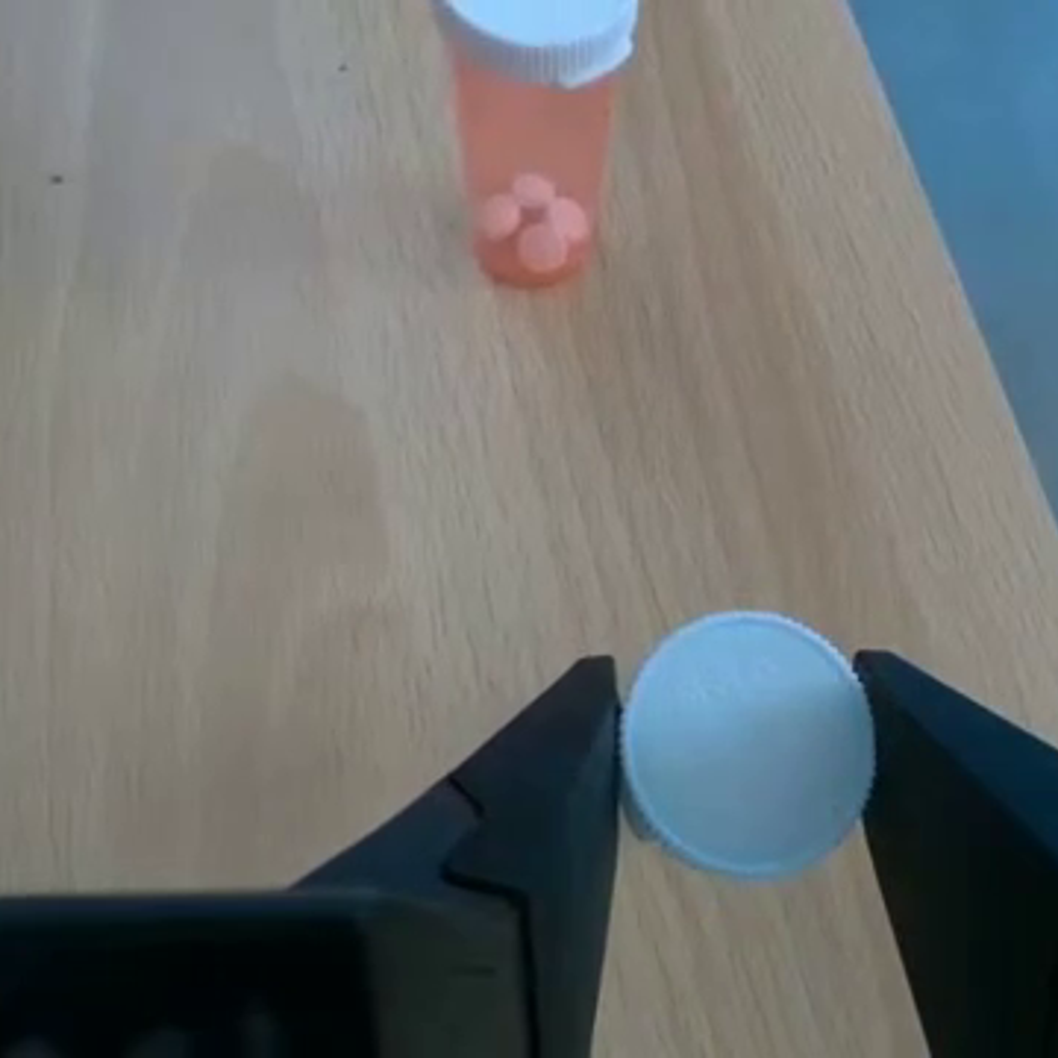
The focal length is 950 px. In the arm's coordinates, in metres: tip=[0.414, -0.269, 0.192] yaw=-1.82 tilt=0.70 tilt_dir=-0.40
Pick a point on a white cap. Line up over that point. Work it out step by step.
White cap: pixel (745, 736)
Where the gripper would land: (751, 691)
Gap right in the image ~ -0.003 m
Gap up in the image ~ -0.007 m
Image right, in the arm's axes = (cos(yaw), sin(yaw)) = (cos(-1.82), sin(-1.82)) = (-0.247, -0.969)
Image up, in the arm's axes = (-sin(yaw), cos(yaw)) = (0.969, -0.247)
Move = gap right * image right + gap up * image up = -0.003 * (-0.247, -0.969) + (-0.007) * (0.969, -0.247) = (-0.006, 0.005) m
Target = tip + move = (0.414, -0.269) + (-0.006, 0.005) = (0.408, -0.264) m
Distance to move = sqrt((-0.006)**2 + 0.005**2) = 0.008 m
Lined up before moving (within 0.02 m)? 0.008 < 0.02, so yes
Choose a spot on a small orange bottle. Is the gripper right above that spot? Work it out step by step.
Small orange bottle: pixel (542, 48)
Where the gripper would land: (751, 691)
Gap right in the image ~ -0.028 m
Gap up in the image ~ 0.077 m
Image right, in the arm's axes = (cos(yaw), sin(yaw)) = (cos(-1.82), sin(-1.82)) = (-0.247, -0.969)
Image up, in the arm's axes = (-sin(yaw), cos(yaw)) = (0.969, -0.247)
Move = gap right * image right + gap up * image up = -0.028 * (-0.247, -0.969) + 0.077 * (0.969, -0.247) = (0.082, 0.008) m
Target = tip + move = (0.414, -0.269) + (0.082, 0.008) = (0.496, -0.261) m
Distance to move = sqrt(0.082**2 + 0.008**2) = 0.082 m
Lined up (within 0.02 m)? 0.082 >= 0.02, so no
